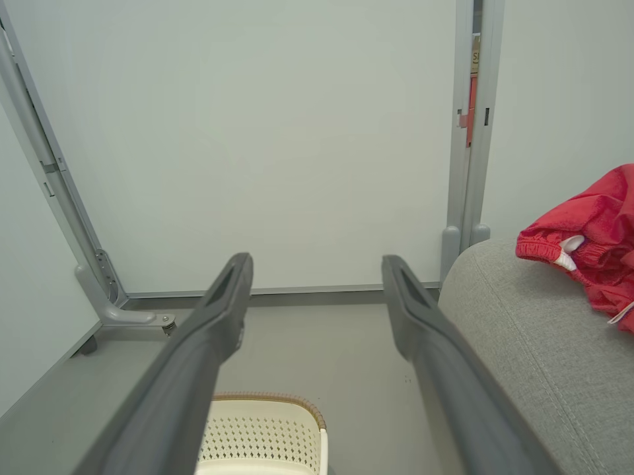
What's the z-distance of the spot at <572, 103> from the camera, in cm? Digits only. 65.4
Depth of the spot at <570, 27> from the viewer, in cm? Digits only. 59.8
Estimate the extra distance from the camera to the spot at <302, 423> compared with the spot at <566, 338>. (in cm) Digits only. 19.3
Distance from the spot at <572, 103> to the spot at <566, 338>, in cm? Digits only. 57.8
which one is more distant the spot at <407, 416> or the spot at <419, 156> spot at <419, 156>
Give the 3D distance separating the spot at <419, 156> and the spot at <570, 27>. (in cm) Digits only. 35.4
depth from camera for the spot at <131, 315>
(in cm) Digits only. 85.8
